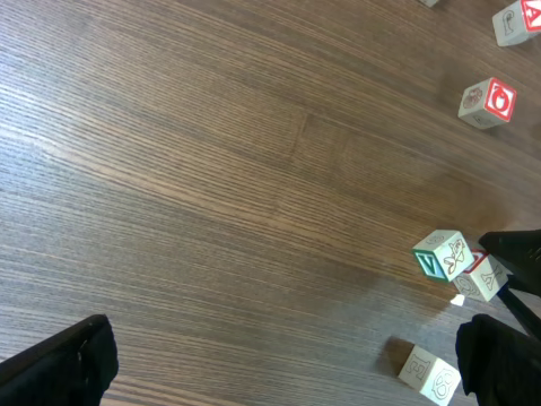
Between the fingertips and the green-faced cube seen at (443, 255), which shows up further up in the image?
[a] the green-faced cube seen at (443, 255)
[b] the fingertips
[a] the green-faced cube seen at (443, 255)

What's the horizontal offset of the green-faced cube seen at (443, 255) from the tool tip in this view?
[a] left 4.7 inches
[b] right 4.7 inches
[b] right 4.7 inches

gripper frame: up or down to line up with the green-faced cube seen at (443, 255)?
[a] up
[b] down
[b] down

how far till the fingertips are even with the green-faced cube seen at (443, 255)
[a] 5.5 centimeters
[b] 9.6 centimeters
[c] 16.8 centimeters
[c] 16.8 centimeters

